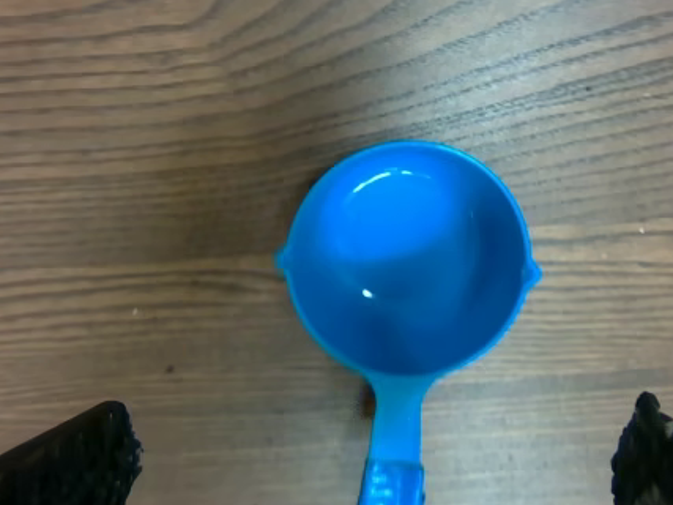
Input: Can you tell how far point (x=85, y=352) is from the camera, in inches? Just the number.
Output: 9.9
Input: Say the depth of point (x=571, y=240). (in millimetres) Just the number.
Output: 220
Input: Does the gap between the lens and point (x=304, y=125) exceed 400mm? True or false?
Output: False.
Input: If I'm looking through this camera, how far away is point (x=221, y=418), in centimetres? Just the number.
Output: 25.3
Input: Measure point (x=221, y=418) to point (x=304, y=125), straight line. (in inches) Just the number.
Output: 5.7
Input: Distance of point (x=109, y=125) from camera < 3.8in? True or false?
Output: False.
